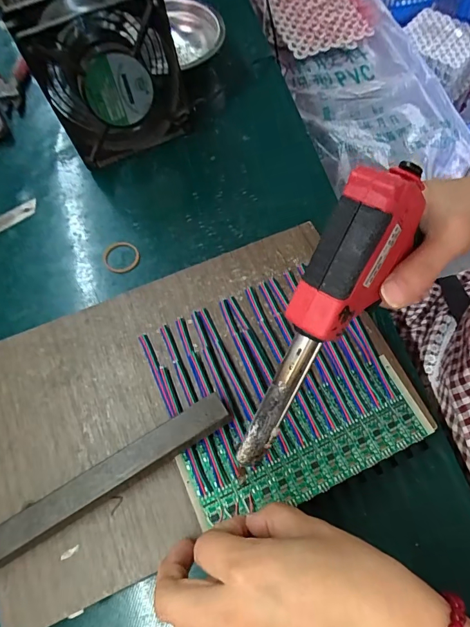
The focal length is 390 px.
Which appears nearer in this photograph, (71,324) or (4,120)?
(71,324)

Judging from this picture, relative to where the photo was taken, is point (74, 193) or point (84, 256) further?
point (74, 193)

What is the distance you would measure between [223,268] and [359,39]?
39.31 inches

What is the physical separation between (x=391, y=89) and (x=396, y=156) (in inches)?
8.53

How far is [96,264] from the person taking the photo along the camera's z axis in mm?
384

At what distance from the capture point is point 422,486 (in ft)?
0.833

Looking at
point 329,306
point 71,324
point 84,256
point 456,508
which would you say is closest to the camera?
point 329,306

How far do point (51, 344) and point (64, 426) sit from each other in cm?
6.7

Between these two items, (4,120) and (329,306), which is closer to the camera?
(329,306)

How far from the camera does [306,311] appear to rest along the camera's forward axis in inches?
7.50

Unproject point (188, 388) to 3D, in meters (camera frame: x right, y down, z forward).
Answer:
(-0.032, 0.057, 0.282)

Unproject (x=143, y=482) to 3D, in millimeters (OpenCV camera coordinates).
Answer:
(-60, 115, 255)

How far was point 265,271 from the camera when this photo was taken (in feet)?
1.058

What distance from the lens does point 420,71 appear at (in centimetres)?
95.7

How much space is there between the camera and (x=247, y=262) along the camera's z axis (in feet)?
1.073

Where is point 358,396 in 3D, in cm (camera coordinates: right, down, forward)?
(8.9, 6.1, 26.2)

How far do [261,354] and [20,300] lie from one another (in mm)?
228

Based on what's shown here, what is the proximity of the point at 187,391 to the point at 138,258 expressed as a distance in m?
0.156

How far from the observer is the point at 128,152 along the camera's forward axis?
0.442m

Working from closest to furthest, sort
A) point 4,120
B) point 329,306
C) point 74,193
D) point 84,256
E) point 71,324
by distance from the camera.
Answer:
point 329,306, point 71,324, point 84,256, point 74,193, point 4,120

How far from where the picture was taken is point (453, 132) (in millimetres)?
852

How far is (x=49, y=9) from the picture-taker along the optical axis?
1.191ft

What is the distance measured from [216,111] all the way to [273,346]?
0.304 metres
